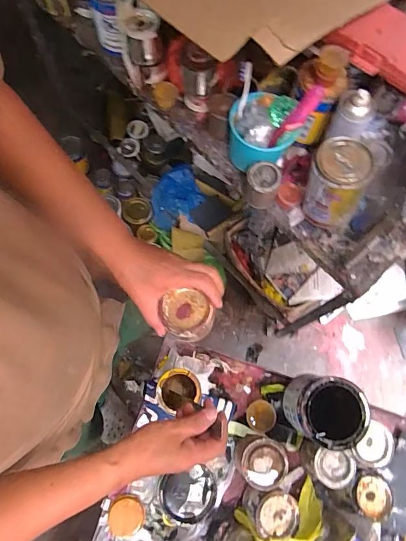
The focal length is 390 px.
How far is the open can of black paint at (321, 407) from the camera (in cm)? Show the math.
Opposite edges: (283, 411), (370, 411)
True span ≈ 14.3 cm
Span in pixels = 370 − 283 = 87 px
Depth = focal length × true span ÷ span in pixels = 390 × 14.3 ÷ 87 = 64.1 cm
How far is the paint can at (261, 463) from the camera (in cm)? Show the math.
Opposite edges: (262, 435), (262, 491)
True span ≈ 9.4 cm
Span in pixels = 491 − 435 = 56 px
Depth = focal length × true span ÷ span in pixels = 390 × 9.4 ÷ 56 = 65.5 cm
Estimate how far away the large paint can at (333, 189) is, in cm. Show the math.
Opposite edges: (353, 138), (322, 227)
True span ≈ 17.7 cm
Span in pixels = √((353 − 322)² + (227 − 138)²) = 94 px
Depth = focal length × true span ÷ span in pixels = 390 × 17.7 ÷ 94 = 73.4 cm
